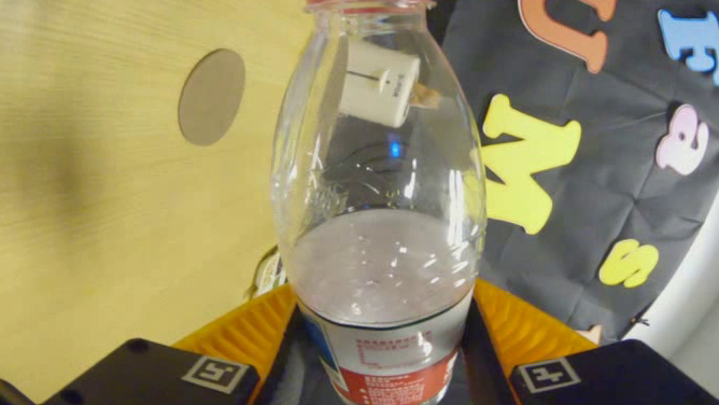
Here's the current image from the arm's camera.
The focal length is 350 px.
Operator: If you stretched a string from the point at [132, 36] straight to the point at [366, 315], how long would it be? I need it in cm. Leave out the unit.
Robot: 26.2
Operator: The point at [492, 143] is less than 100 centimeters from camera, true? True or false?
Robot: true
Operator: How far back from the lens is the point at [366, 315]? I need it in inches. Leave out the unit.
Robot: 3.9
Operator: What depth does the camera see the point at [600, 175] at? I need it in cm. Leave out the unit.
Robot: 86.4
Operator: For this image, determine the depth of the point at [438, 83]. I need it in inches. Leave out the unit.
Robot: 3.3
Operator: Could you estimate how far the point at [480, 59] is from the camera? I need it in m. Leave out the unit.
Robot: 0.766
